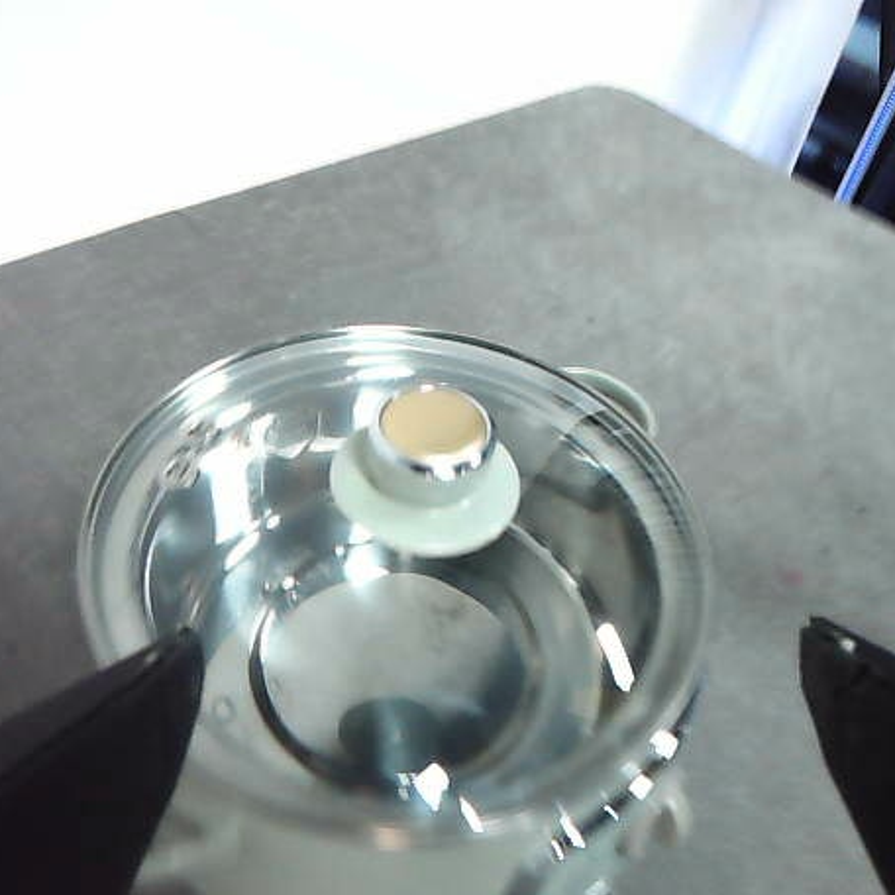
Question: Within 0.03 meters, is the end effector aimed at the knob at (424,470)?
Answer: No

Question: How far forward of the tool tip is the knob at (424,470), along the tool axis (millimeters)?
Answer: 172 millimeters

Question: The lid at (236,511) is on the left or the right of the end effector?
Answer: Left

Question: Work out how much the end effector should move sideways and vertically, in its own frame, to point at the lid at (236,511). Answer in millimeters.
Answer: 116 millimeters left, 81 millimeters down

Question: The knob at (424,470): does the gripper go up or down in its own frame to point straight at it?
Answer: Down

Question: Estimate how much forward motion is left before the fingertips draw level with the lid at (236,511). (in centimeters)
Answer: 24.4 centimeters

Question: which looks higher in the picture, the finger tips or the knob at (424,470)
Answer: The knob at (424,470)

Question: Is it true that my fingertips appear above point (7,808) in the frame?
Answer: Yes

